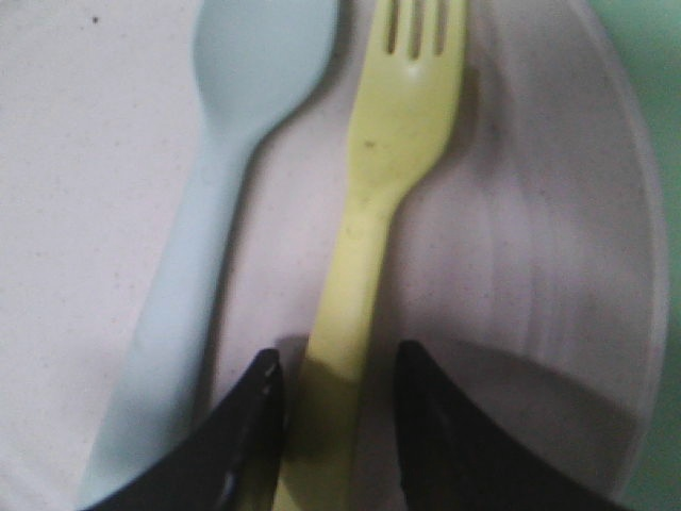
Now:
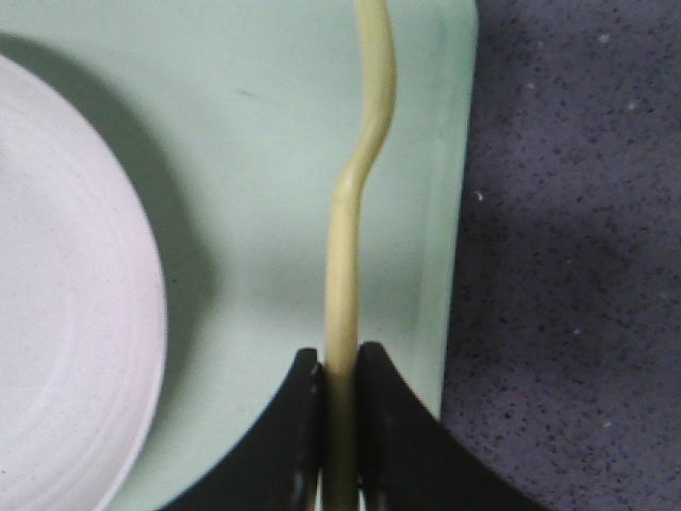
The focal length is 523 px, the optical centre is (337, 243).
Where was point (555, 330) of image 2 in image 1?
out of view
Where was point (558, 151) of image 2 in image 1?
out of view
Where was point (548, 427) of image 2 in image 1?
out of view
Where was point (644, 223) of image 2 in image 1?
out of view
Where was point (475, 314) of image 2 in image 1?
out of view
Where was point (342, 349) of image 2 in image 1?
moved
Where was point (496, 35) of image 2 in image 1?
out of view
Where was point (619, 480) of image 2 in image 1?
out of view
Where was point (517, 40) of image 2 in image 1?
out of view
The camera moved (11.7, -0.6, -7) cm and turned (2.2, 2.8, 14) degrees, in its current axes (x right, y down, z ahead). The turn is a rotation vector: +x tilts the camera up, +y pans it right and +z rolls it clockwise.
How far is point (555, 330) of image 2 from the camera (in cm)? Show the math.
Same point in image 1: out of view, so can't triangulate
Depth by eye ≈ 20.2 cm
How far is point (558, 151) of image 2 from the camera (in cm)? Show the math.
Same point in image 1: out of view, so can't triangulate
Depth by eye ≈ 20.4 cm
